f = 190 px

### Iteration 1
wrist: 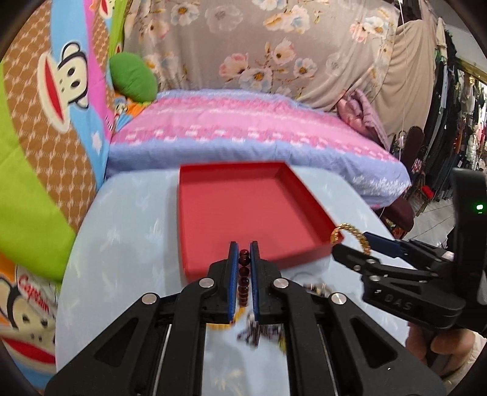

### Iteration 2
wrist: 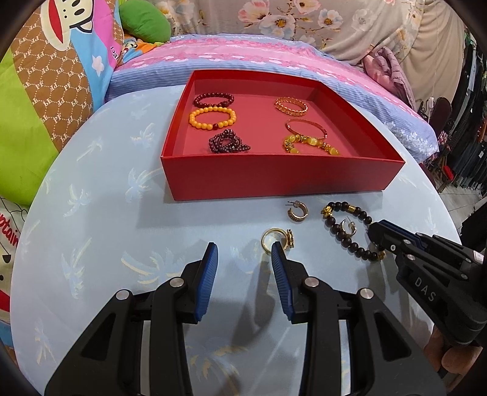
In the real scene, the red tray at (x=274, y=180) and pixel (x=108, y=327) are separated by 14.1 cm, point to point.
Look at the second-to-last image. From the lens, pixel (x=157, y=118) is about 60.4 cm away.
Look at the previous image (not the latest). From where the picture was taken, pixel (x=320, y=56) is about 89.8 cm away.
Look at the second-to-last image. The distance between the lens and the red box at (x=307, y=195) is 35.8 cm.
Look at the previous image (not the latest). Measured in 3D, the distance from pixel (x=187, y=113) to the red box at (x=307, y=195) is 57.0 cm.
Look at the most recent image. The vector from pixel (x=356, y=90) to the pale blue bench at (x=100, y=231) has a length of 62.7 cm.
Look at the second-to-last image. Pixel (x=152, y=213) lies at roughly 31.7 cm from the camera.
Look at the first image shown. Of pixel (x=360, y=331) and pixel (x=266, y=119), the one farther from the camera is pixel (x=266, y=119).
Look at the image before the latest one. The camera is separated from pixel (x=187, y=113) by 66.7 cm.
